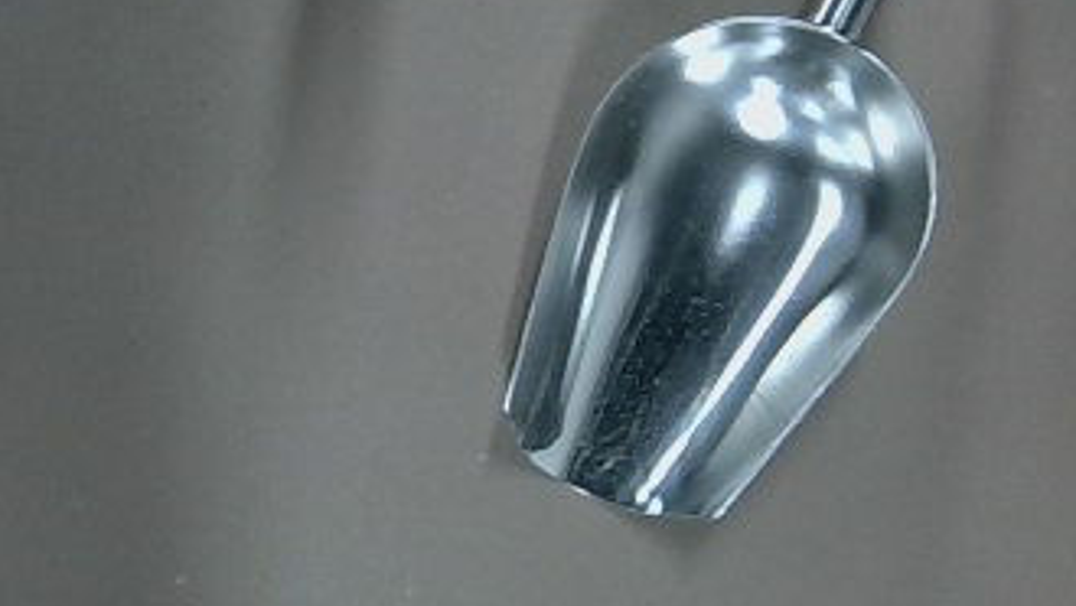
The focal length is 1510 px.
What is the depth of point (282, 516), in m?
0.441
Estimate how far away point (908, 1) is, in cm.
45.3
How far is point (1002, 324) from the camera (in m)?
0.453
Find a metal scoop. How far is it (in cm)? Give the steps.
Pixel: (748, 200)
Endpoints: (689, 33), (932, 209)
Span in the image = √((932 − 689)² + (209 − 33)²) = 300 px
Physical span ≈ 8.5 cm
Distance = focal length × physical span / span in the image = 1510 × 8.5 / 300 = 42.8 cm
